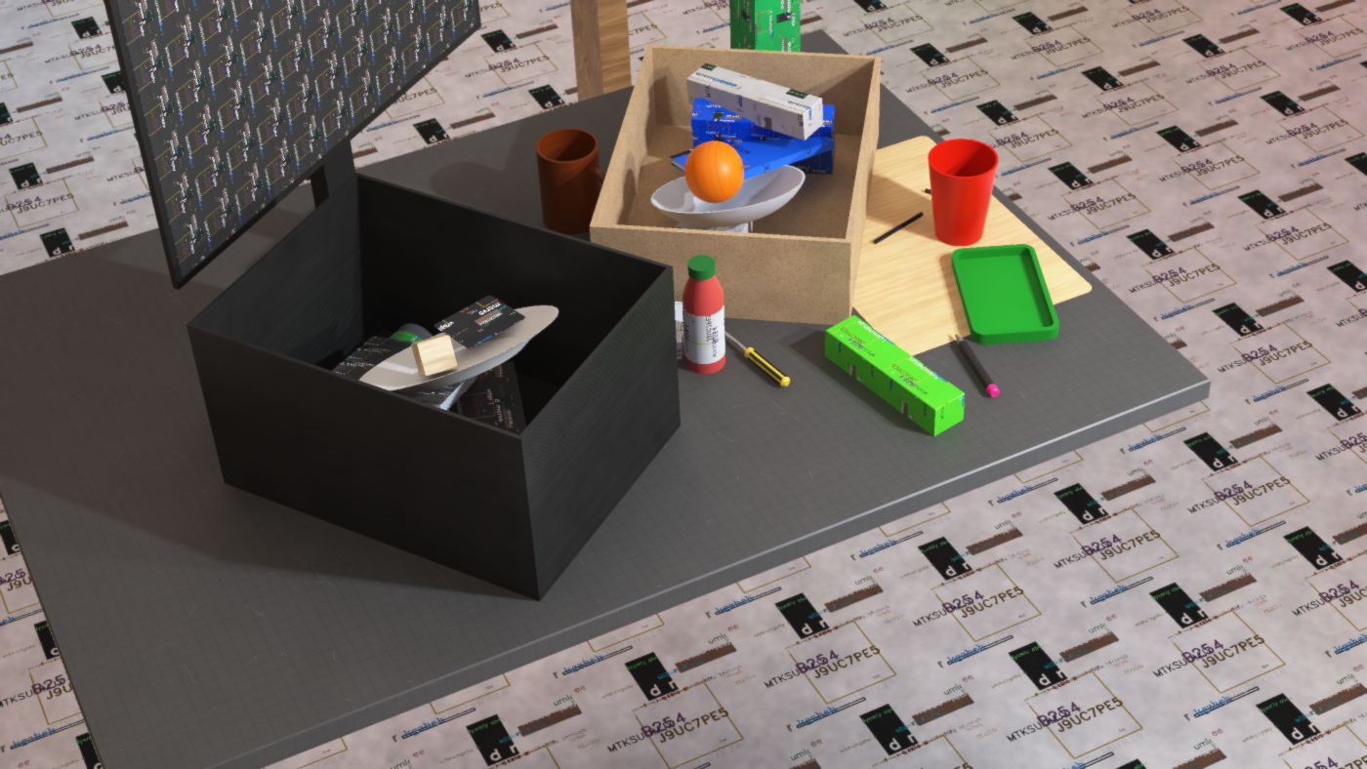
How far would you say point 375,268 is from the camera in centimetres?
242.0

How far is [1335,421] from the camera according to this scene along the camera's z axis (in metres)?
3.45

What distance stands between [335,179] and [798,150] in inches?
22.23

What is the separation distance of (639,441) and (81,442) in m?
0.63

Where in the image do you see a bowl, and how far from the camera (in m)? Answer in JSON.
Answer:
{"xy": [735, 209], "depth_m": 2.457}

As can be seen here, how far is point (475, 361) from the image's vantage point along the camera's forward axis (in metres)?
2.18

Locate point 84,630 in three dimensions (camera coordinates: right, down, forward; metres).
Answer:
(-0.603, 0.248, 2.127)

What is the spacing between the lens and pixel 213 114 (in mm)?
2275

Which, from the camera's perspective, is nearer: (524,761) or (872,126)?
(872,126)

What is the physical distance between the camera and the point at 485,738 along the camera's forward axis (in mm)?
3003

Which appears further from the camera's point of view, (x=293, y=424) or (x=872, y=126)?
(x=872, y=126)

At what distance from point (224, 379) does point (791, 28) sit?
0.94 meters

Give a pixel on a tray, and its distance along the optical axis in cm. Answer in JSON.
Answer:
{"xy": [1004, 294], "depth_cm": 248.6}

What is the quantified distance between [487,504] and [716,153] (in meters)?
0.61

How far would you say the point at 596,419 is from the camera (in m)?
2.13

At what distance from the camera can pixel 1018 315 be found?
2454 millimetres

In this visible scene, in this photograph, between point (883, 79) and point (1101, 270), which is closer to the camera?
point (1101, 270)

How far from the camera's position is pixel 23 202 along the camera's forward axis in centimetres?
406.7

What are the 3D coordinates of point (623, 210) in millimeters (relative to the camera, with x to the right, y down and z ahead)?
(-74, -214, 2594)
